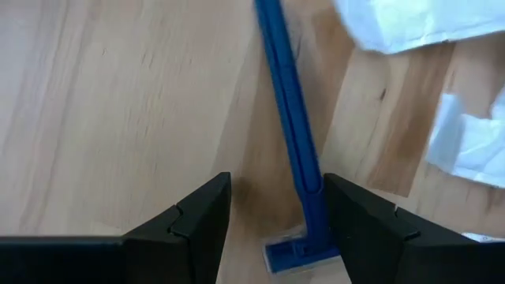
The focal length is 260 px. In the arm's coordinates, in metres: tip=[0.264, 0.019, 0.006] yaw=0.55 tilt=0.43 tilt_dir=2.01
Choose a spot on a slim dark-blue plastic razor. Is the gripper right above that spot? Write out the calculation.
Slim dark-blue plastic razor: at (291, 135)
Spot straight below the gripper: (277, 188)
Offset right in the picture: about 0.004 m
Offset up in the picture: about 0.022 m
Picture right, in the arm's axes = (cos(yaw), sin(yaw)) = (cos(0.55), sin(0.55)) = (0.853, 0.523)
Picture up, in the arm's axes = (-sin(yaw), cos(yaw)) = (-0.523, 0.853)
Move = offset right * picture right + offset up * picture up = 0.004 * (0.853, 0.523) + 0.022 * (-0.523, 0.853) = (-0.008, 0.021) m
Target = tip + move = (0.264, 0.019) + (-0.008, 0.021) = (0.256, 0.040) m
Length of the move = sqrt((-0.008)^2 + 0.021^2) = 0.022 m
Lined up (within 0.02 m)? 0.022 >= 0.02, so no
